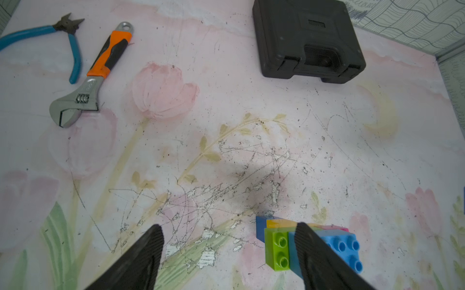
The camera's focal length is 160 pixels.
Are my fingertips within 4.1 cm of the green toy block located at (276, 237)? No.
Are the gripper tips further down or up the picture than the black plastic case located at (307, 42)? Down.
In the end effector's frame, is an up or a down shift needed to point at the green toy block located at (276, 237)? down
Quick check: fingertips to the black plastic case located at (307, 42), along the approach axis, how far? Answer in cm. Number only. 31.3
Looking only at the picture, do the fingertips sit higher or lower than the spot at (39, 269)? Higher.
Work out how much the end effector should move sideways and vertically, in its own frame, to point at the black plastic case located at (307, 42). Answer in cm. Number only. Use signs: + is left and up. [-15.8, 10.6]
